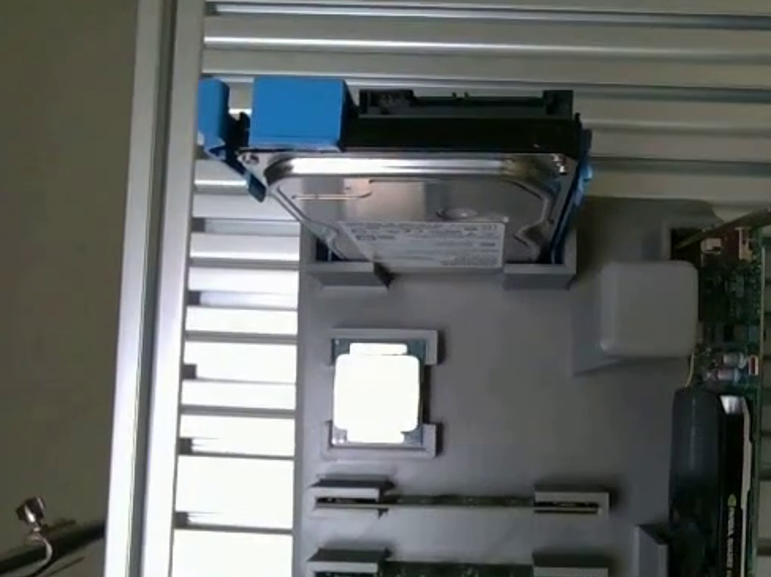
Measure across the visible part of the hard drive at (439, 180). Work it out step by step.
Real size ~ 11.0 cm
Endpoints: (235, 169), (583, 188)
Size in pixels = sqrt((583 - 235)**2 + (188 - 169)**2) = 349 px
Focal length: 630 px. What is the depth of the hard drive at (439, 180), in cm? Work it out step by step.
Distance from the camera = focal length * real size / size in pixels = 630 * 11.0 / 349 = 19.9 cm
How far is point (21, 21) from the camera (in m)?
1.290
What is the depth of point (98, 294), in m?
1.237
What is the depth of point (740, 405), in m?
0.248
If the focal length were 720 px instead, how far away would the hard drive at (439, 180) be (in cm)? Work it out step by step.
Distance from the camera = focal length * real size / size in pixels = 720 * 11.0 / 349 = 22.7 cm
